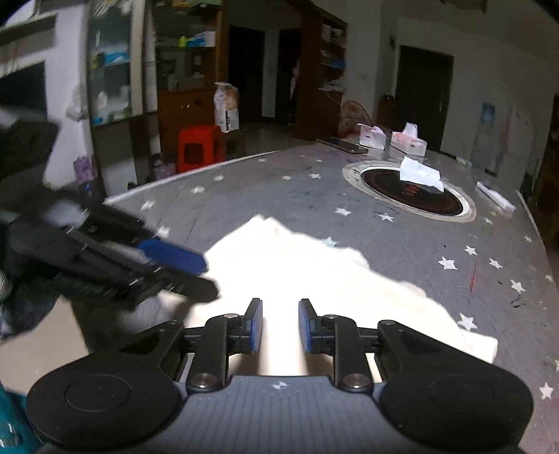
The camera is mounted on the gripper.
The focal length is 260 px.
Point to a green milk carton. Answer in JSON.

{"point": null}

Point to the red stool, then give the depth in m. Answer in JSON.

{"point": [199, 146], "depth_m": 1.91}

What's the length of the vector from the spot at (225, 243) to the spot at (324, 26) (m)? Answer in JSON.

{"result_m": 4.20}

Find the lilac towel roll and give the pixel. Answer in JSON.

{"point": null}

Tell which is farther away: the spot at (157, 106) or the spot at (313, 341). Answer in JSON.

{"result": "spot at (157, 106)"}

